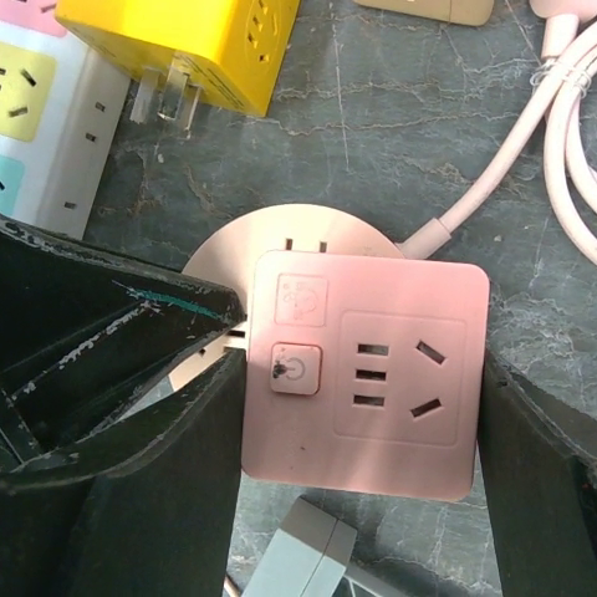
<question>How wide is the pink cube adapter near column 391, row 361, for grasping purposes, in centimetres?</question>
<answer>About 5.7 cm</answer>
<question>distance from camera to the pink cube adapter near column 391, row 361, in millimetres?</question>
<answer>About 131 mm</answer>
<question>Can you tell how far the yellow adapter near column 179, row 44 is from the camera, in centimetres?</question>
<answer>About 16.9 cm</answer>
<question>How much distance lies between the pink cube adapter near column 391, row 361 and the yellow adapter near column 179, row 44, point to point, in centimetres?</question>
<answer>About 12.2 cm</answer>
